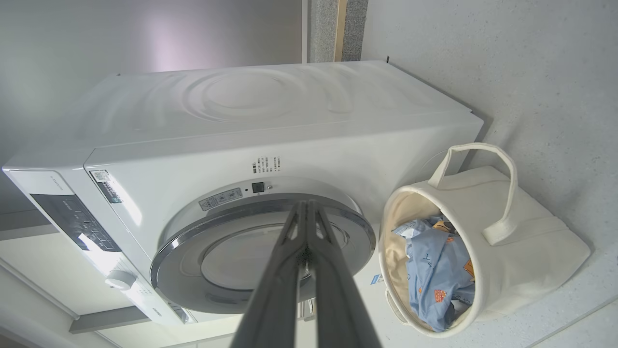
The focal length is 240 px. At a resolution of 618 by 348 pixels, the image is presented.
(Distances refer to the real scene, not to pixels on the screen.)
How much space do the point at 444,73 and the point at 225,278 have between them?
2.444 feet

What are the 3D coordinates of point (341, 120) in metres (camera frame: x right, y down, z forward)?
(0.065, -0.097, 0.430)

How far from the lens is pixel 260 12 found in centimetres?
105.2

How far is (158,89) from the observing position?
50.7 centimetres

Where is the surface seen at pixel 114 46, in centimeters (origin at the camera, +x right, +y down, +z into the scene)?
(-81.3, -54.5, 98.1)

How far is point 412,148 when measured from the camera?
1.465 feet

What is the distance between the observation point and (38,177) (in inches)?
13.03

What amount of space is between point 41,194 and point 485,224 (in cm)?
65.6

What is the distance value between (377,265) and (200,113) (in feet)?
2.101

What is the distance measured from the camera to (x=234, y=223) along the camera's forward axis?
0.375 metres

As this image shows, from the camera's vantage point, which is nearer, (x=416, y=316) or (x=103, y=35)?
(x=416, y=316)

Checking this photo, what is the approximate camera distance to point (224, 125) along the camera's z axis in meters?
0.400

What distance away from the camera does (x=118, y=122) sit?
1.334 feet

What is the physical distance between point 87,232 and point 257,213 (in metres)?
0.320

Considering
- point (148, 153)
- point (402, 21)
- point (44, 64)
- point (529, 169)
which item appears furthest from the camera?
point (44, 64)

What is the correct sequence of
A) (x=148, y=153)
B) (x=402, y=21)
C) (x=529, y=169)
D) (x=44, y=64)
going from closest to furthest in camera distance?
(x=148, y=153) → (x=529, y=169) → (x=402, y=21) → (x=44, y=64)

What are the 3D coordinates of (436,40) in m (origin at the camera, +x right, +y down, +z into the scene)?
(0.327, -0.332, 0.576)

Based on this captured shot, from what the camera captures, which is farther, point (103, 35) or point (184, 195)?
point (103, 35)

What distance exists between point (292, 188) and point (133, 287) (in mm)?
461

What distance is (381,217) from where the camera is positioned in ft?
1.850

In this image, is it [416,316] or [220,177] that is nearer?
[220,177]

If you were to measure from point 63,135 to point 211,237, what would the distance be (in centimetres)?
29.1

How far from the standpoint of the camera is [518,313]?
44.6cm
